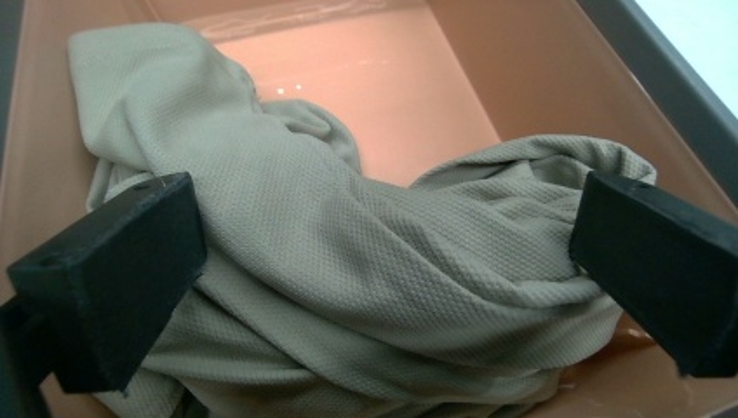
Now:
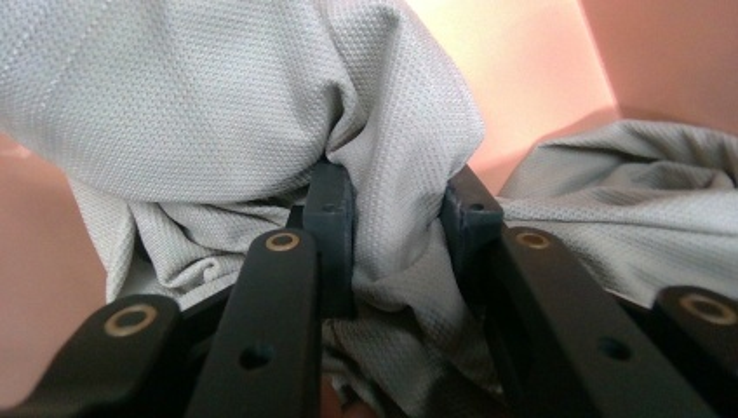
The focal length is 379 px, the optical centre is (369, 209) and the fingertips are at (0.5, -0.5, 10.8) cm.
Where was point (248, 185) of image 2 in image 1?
[276, 195]
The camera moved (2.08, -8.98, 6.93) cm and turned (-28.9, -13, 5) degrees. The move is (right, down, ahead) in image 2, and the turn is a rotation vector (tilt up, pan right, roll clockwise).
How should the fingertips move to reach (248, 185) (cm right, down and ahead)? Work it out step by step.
In image 1: (276, 195)
Lens distortion: small
Without the rotation = (276, 195) rotated by (28.9, 13, -5) degrees = (348, -9)
Parallax in y = -9 − 185 = -194 px
Pixels from centre = -9 − 209 = -218 px
Depth = (focal length × move down − pixels from centre × move ahead) / parallax = (379 × (-8.98) − (-218) × 6.93) / (-194) = (-3403.42 − (-1510.74)) / (-194) = -1892.68 / (-194) = 9.8 cm
Right of the camera = (x − centre x) × depth / focal length = (248 − 369) × 9.8 / 379 = -3.1 cm
Down from the camera = (y − centre y) × depth / focal length = (185 − 209) × 9.8 / 379 = -0.6 cm
Offset = (right, down, depth) − fingertips = (-3.1, -0.6, 9.8) − (0.5, -0.5, 10.8) = (-3.6, -0.1, -1.0) cm
Would closing now pinch that exact spot? maybe
